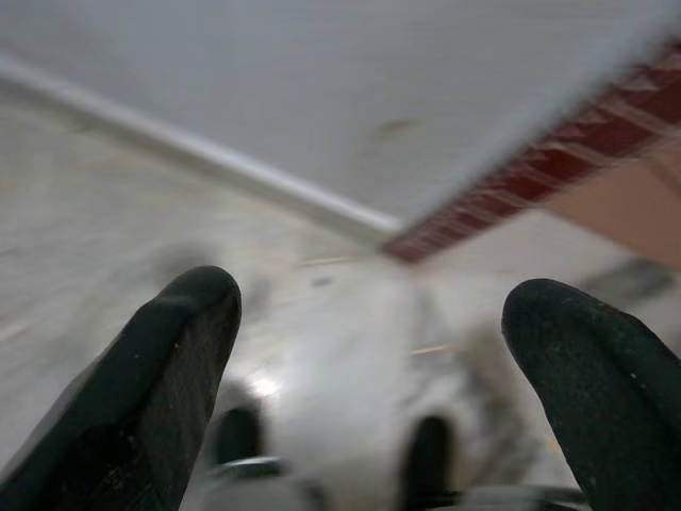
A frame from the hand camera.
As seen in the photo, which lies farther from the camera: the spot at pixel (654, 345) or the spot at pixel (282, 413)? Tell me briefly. The spot at pixel (282, 413).
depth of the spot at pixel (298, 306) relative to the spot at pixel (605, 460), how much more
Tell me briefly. Around 60.4 cm deeper.
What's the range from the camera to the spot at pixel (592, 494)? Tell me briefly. 7.3 cm.
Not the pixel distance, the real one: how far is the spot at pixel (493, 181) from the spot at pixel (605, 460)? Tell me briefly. Straight line: 38.2 cm.
